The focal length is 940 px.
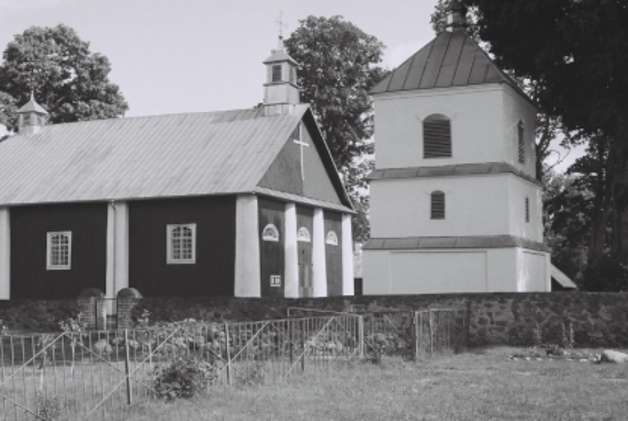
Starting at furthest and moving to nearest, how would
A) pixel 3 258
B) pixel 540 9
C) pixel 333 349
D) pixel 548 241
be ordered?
pixel 548 241, pixel 3 258, pixel 540 9, pixel 333 349

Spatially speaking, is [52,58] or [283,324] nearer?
[283,324]

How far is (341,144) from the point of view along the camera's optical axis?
143 feet

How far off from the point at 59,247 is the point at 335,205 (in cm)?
1022

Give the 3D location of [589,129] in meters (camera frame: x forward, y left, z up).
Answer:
(30.67, -8.80, 2.59)

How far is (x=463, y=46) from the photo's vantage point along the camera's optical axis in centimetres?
3155

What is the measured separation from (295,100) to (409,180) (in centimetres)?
657

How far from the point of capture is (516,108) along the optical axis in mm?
31158

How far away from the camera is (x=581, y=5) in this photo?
24.8 m

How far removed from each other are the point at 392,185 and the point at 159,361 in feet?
57.2

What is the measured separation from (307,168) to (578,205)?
16.3 m

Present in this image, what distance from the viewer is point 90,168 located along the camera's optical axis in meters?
33.1

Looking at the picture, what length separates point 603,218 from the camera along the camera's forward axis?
37978 millimetres

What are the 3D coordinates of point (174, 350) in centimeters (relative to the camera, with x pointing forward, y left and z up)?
(1345, 201, -202)

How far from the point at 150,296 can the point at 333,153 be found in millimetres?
16179

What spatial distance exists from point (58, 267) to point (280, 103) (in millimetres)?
9784

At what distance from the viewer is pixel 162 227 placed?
30.3 metres

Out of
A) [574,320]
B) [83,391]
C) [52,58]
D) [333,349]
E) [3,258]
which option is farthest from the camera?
[52,58]

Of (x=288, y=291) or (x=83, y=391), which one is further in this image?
(x=288, y=291)

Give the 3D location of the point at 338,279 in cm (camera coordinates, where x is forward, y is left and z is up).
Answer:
(3506, -89, -257)

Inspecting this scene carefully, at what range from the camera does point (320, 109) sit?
1687 inches

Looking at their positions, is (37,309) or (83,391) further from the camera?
(37,309)

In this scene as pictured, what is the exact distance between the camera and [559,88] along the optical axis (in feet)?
95.9
